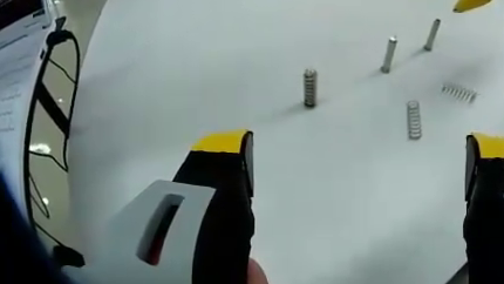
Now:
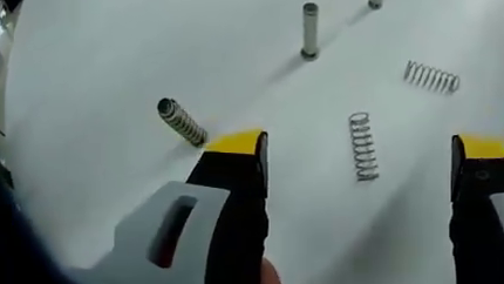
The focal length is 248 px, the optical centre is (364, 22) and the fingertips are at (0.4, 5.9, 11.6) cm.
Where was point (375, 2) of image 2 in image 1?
[428, 47]
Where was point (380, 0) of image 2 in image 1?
[431, 46]
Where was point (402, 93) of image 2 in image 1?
[440, 99]
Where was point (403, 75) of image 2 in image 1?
[441, 90]
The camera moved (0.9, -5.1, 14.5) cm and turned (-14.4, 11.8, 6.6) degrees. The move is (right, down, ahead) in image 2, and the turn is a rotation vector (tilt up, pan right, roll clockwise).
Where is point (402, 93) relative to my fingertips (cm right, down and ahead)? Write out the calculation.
In image 1: (440, 99)
Lens distortion: small
Without the rotation = (440, 99) rotated by (14.4, -11.8, -6.6) degrees = (389, 27)
Disparity in y = 27 - 93 = -66 px
Pixels from centre = 27 - 22 = 5 px
Depth = (focal length * move down - pixels from centre * move ahead) / disparity = (248 * (-5.1) - 5 * 14.5) / (-66) = (-1264.8 - 72.5) / (-66) = -1337.3 / (-66) = 20.3 cm
Right of the camera ~ 3.2 cm
Down from the camera ~ 5.9 cm
From the fingertips = (right, down, depth) - fingertips = (3.2, 5.9, 20.3) - (0.4, 5.9, 11.6) = (2.8, 0.0, 8.7) cm
Between the fingers? no
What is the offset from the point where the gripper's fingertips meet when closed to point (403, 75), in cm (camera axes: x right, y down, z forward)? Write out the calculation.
In image 1: (441, 90)
Lens distortion: small
Without the rotation = (441, 90) rotated by (14.4, -11.8, -6.6) degrees = (389, 19)
Disparity in y = 19 - 75 = -56 px
Pixels from centre = 19 - 22 = -3 px
Depth = (focal length * move down - pixels from centre * move ahead) / disparity = (248 * (-5.1) - (-3) * 14.5) / (-56) = (-1264.8 - (-43.5)) / (-56) = -1221.3 / (-56) = 21.8 cm
Right of the camera = (x - centre x) * depth / focal length = (403 - 364) * 21.8 / 248 = 3.4 cm
Down from the camera = (y - centre y) * depth / focal length = (75 - 22) * 21.8 / 248 = 4.7 cm
From the fingertips = (right, down, depth) - fingertips = (3.4, 4.7, 21.8) - (0.4, 5.9, 11.6) = (3.0, -1.2, 10.2) cm
Between the fingers? no
